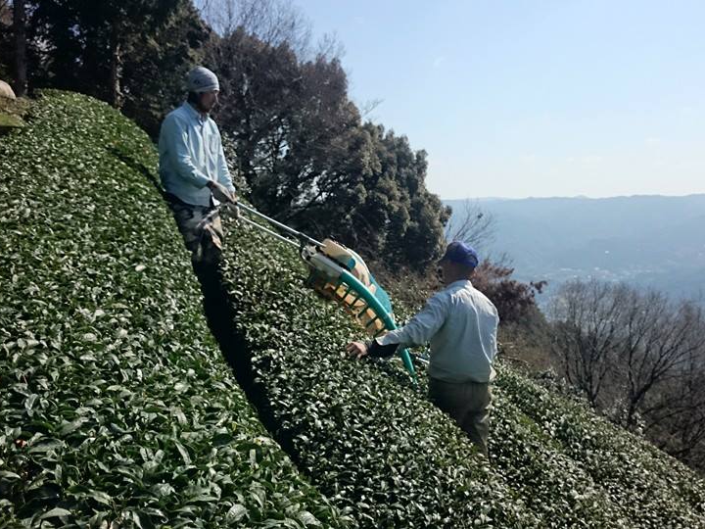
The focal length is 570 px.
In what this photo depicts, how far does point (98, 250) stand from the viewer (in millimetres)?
4833

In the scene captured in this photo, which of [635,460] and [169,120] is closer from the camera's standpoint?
[169,120]

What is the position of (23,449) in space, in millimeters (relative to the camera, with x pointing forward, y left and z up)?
(2234, 1246, -700)

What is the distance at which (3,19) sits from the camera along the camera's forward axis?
63.5 feet

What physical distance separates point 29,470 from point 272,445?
1.29 metres

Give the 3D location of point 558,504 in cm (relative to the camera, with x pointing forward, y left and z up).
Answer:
(504, -184, -213)

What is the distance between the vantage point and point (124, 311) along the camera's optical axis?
13.2 ft

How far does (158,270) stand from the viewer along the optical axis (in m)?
5.11

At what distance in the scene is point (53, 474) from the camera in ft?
7.03

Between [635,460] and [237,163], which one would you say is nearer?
[635,460]

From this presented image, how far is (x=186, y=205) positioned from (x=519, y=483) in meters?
4.86

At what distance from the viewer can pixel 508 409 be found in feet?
22.7

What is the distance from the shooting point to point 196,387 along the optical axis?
11.4 feet

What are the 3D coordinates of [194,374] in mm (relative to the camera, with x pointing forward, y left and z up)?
(3624, 982, -686)

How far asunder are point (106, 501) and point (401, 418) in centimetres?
263

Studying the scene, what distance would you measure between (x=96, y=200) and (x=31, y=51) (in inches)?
658

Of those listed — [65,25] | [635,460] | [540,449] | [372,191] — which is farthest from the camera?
[372,191]

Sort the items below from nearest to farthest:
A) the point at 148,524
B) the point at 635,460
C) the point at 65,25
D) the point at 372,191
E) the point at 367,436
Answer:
the point at 148,524 → the point at 367,436 → the point at 635,460 → the point at 65,25 → the point at 372,191

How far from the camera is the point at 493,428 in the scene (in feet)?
19.7

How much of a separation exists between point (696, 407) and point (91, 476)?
3412 cm

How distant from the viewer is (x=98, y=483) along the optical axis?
2.17m

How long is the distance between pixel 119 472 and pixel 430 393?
3.58 meters

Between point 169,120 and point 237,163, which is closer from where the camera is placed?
point 169,120
